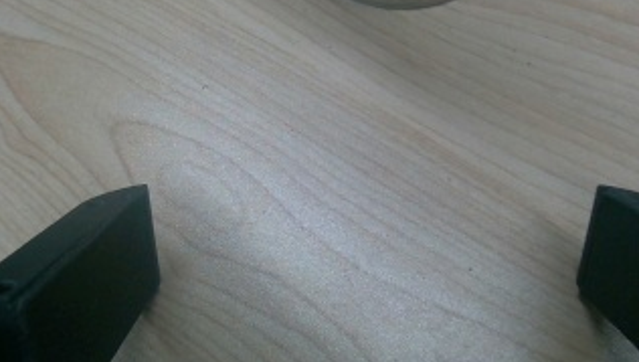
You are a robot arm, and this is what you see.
From the camera's viewpoint, is pixel (375, 314) closer in than pixel (265, 25)?
Yes.
How far is pixel (528, 225) from me, looking through this camera? Report lengths in cm.
About 7.6 cm.
What is the distance between the camera and pixel (253, 229)? Report lengths in cm.
About 7.7 cm.
What distance separates pixel (397, 67) from the camera? Report lengths in cm.
About 9.2 cm.
At what distance from the camera does pixel (233, 239) appear? Report lengths in cm.
About 7.6 cm.
So how far is pixel (375, 314) from pixel (528, 225)? Report lengths in cm.
About 3.1 cm.
